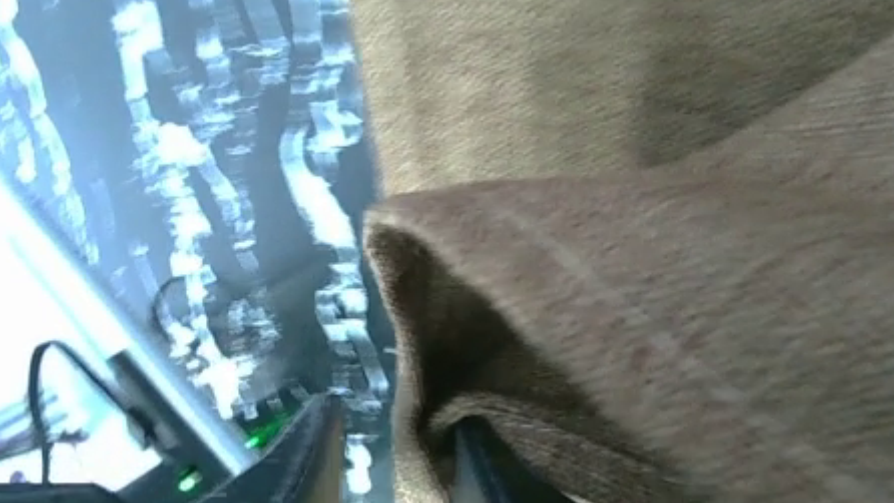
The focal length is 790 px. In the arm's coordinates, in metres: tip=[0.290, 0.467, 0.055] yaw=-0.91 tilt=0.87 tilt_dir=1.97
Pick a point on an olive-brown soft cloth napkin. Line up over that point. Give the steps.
Olive-brown soft cloth napkin: pixel (700, 81)
Spot straight below the gripper: (534, 328)
Error right in the picture ≈ 0.026 m
Error up in the picture ≈ 0.063 m
Picture right, in the arm's axes = (cos(yaw), sin(yaw)) = (cos(-0.91), sin(-0.91)) = (0.614, -0.790)
Picture up, in the arm's axes = (-sin(yaw), cos(yaw)) = (0.790, 0.614)
Move = error right * picture right + error up * picture up = 0.026 * (0.614, -0.790) + 0.063 * (0.790, 0.614) = (0.066, 0.018) m
Target = tip + move = (0.290, 0.467) + (0.066, 0.018) = (0.356, 0.485) m
Length of the move = sqrt(0.066^2 + 0.018^2) = 0.068 m
Lined up to begin with (within 0.02 m)? 0.068 >= 0.02, so no
